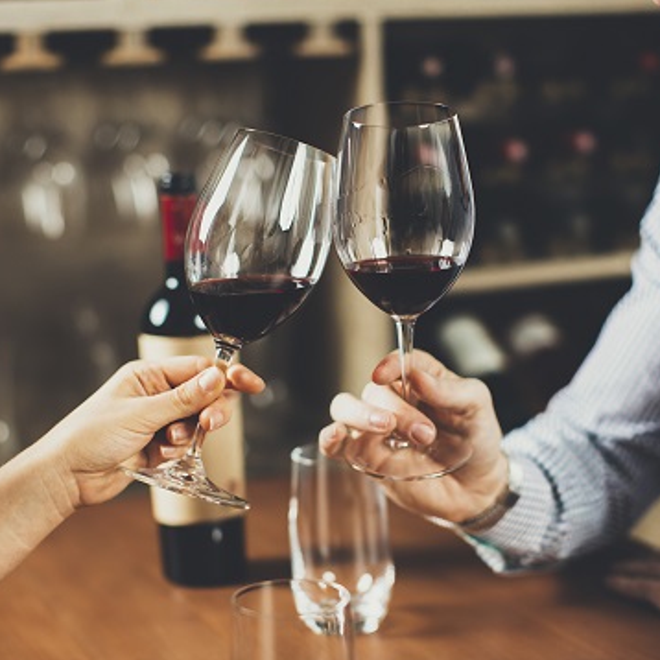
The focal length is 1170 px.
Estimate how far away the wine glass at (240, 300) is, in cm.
97.1
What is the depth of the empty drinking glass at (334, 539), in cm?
112.5
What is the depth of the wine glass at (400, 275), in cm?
100.4
